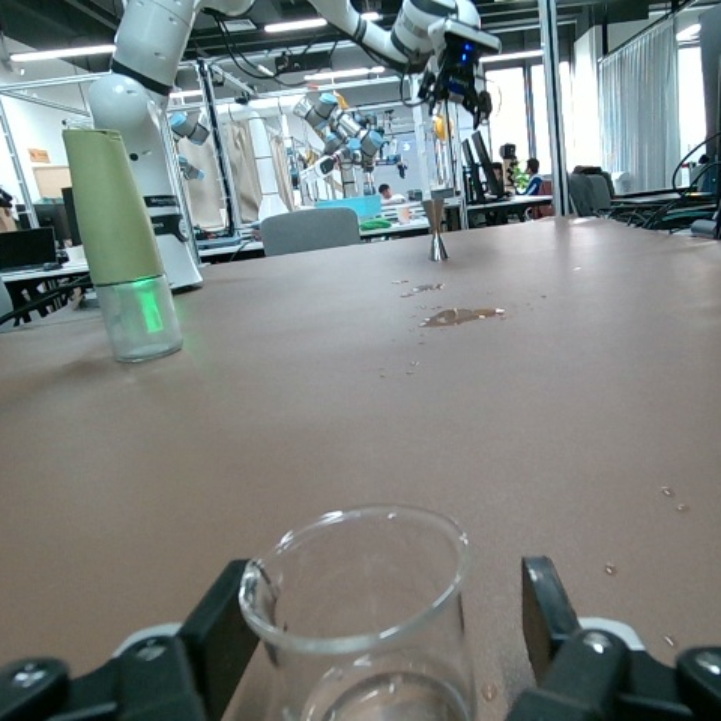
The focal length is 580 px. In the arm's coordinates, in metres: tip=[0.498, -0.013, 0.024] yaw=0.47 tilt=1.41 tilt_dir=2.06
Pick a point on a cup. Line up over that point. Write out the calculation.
Cup: at (355, 601)
Spot straight below the gripper: (406, 670)
Offset right in the image ≈ -0.014 m
Offset up in the image ≈ 0.012 m
Image right, in the arm's axes = (cos(yaw), sin(yaw)) = (cos(0.47), sin(0.47)) = (0.892, 0.453)
Image up, in the arm's axes = (-sin(yaw), cos(yaw)) = (-0.453, 0.892)
Move = offset right · image right + offset up · image up = -0.014 · (0.892, 0.453) + 0.012 · (-0.453, 0.892) = (-0.018, 0.004) m
Goal = tip + move = (0.498, -0.013) + (-0.018, 0.004) = (0.480, -0.009) m
Distance to move = √((-0.018)² + 0.004²) = 0.018 m
Lined up before moving (within 0.02 m)? 0.018 < 0.02, so yes
